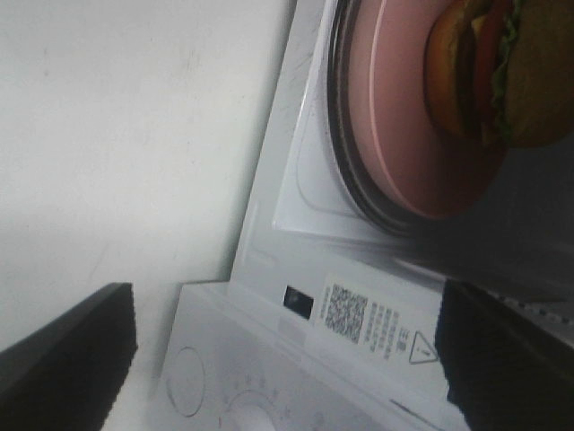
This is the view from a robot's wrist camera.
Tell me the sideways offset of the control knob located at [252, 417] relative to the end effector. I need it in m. Roughly 0.016 m left for the control knob located at [252, 417].
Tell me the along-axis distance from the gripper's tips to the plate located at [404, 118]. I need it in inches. About 8.1 in along the axis.
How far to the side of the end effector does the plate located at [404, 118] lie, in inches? Probably 3.3 in right.
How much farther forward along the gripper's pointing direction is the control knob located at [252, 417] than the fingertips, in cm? 6.4 cm or so.
